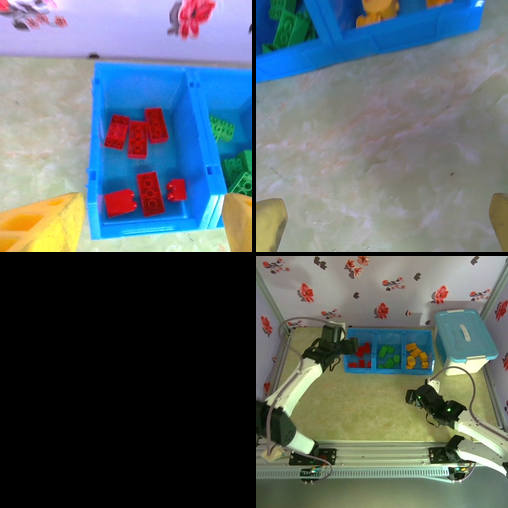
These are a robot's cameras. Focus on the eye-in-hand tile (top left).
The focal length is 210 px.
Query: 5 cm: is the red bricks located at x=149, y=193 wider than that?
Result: No
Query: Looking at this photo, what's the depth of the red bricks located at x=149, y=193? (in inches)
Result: 12.7 in or so.
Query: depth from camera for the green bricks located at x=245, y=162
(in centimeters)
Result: Somewhere near 36.1 cm.
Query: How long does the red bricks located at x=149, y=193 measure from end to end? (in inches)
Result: Around 2.5 in, longest side.
